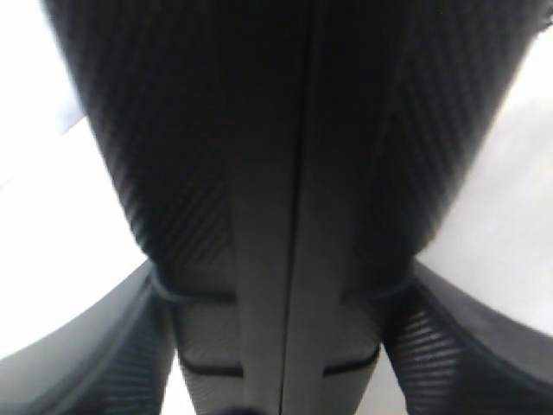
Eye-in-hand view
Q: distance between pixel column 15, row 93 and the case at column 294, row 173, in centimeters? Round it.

42 centimeters

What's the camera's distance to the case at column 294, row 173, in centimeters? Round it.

7 centimeters

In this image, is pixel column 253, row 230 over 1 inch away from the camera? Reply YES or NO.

YES

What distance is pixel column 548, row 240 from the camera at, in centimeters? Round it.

17 centimeters

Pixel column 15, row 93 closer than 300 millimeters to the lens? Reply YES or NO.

NO

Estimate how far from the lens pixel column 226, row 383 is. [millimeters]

114 millimeters

